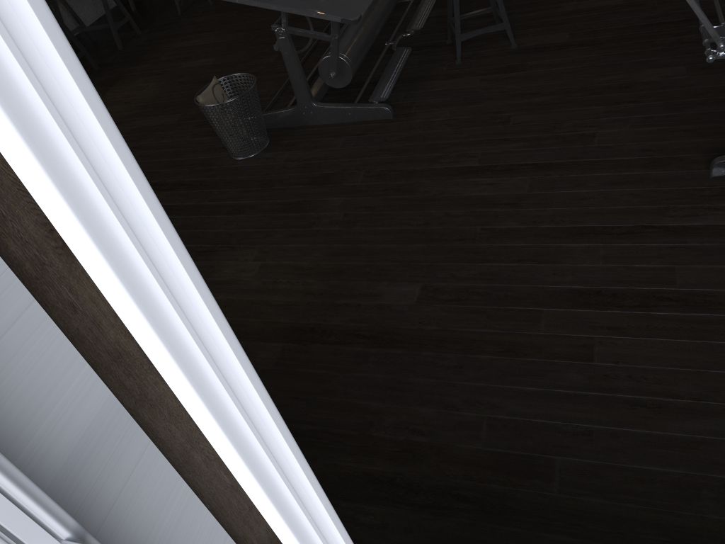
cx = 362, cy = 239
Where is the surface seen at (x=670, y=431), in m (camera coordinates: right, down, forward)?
(0.84, 0.52, 1.71)

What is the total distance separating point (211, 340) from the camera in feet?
0.81

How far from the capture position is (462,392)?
1969 mm

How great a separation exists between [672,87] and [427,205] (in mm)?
1332

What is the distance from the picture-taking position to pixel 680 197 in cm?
239

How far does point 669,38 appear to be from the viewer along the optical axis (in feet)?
10.9

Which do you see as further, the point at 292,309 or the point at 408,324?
the point at 292,309

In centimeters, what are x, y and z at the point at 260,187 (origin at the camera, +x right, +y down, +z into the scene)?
(-52, -27, 323)

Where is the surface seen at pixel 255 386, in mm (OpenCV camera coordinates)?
(-45, 62, 265)

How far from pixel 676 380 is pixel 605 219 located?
2.49 feet

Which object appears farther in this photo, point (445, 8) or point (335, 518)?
point (445, 8)

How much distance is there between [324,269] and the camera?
2597 millimetres

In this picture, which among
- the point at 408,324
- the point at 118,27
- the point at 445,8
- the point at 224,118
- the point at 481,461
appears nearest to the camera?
the point at 481,461

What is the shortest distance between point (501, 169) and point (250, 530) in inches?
82.8

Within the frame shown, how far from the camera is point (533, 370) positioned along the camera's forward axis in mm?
1963

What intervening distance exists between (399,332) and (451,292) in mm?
254

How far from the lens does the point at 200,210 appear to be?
126 inches

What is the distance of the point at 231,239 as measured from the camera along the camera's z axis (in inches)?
116

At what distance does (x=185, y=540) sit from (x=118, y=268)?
0.75m

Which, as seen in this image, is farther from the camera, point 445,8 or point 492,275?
point 445,8

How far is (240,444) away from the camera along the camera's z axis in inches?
10.7

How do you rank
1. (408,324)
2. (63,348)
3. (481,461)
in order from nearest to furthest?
1. (63,348)
2. (481,461)
3. (408,324)

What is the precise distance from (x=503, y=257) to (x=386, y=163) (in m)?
0.93
